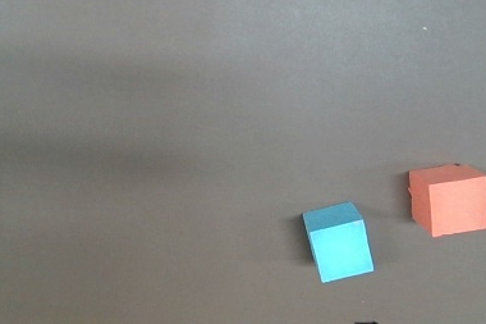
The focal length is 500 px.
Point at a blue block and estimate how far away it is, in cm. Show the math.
Location: (337, 232)
Endpoints: (330, 206), (347, 276)
Size in pixels = sqrt((347 - 330)^2 + (276 - 206)^2) = 72 px
Actual size ≈ 7.9 cm
Depth = focal length * actual size / size in pixels = 500 * 7.9 / 72 = 54.9 cm
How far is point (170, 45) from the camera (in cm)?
53.3
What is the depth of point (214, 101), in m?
0.55
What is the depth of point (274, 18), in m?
0.53
